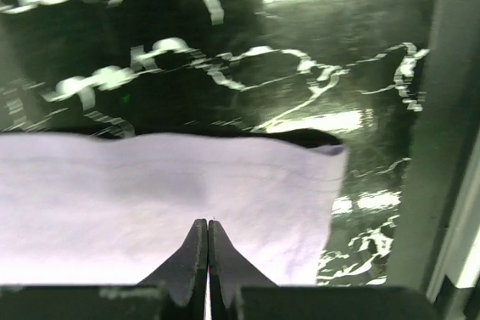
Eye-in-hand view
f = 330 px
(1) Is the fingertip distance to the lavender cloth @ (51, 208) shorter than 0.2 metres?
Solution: yes
